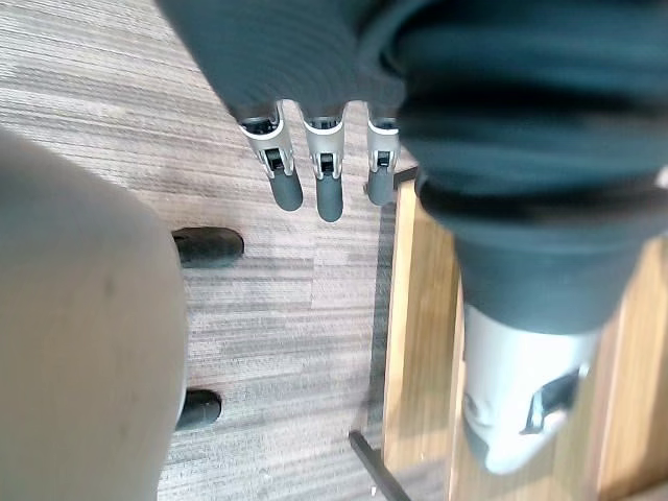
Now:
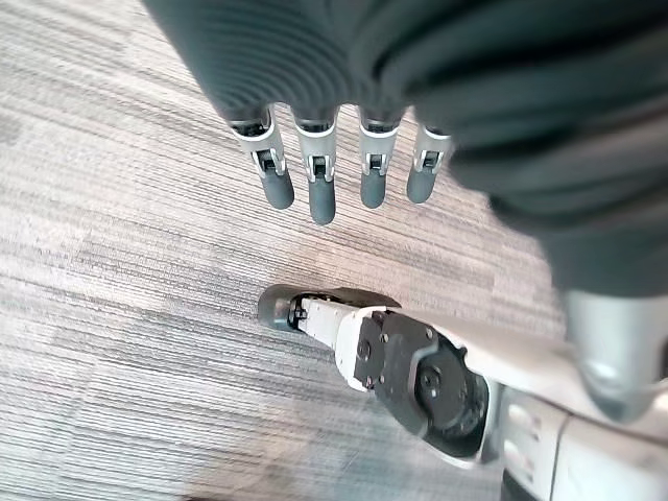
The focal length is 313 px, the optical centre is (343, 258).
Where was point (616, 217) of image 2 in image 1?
on the gripper
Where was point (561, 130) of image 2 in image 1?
on the gripper
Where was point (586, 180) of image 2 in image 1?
on the gripper
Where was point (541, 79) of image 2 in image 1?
on the gripper
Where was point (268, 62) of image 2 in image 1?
on the gripper
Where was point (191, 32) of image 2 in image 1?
on the gripper
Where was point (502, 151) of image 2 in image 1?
on the gripper
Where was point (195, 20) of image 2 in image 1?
on the gripper
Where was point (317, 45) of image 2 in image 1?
on the gripper
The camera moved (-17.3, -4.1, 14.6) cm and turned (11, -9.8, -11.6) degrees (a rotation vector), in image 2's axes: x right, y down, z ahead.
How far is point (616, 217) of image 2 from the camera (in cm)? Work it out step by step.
In image 1: it moves with the camera, so can't triangulate
Estimated depth ≈ 5.6 cm
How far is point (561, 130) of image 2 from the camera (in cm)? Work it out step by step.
In image 1: it moves with the camera, so can't triangulate
Estimated depth ≈ 5.1 cm
